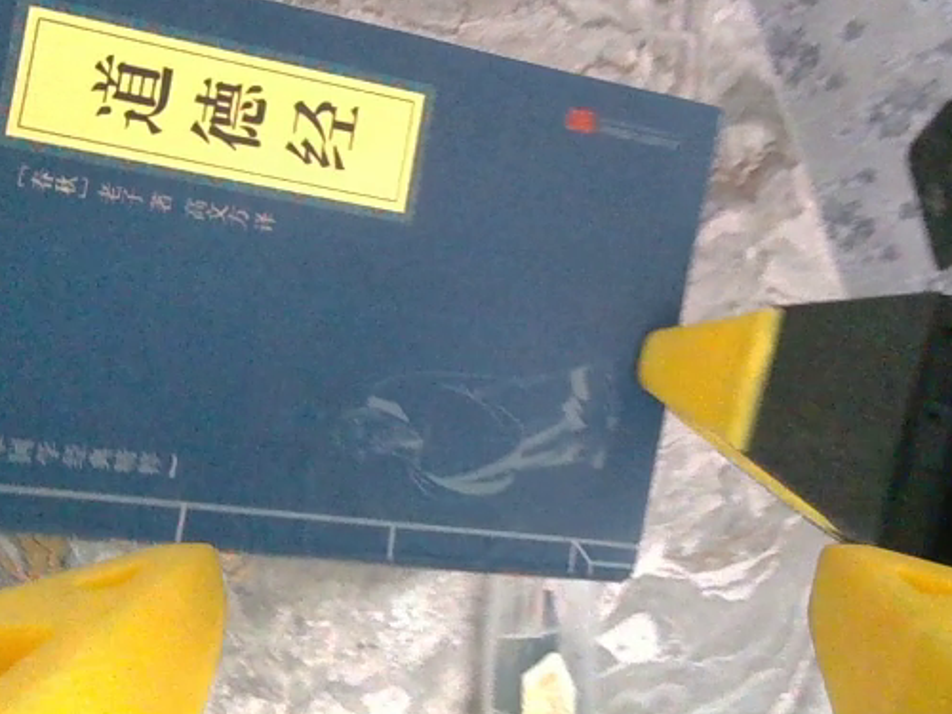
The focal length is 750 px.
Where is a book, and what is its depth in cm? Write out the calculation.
Pixel: (271, 286)
Edge pixels: (236, 549), (339, 18)
Span in pixels = √((339 - 236)² + (549 - 18)²) = 541 px
Physical span ≈ 12.9 cm
Distance from the camera = focal length · physical span / span in pixels = 750 · 12.9 / 541 = 17.9 cm
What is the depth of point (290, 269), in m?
0.179
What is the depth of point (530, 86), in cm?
19.4
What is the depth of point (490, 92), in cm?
19.1
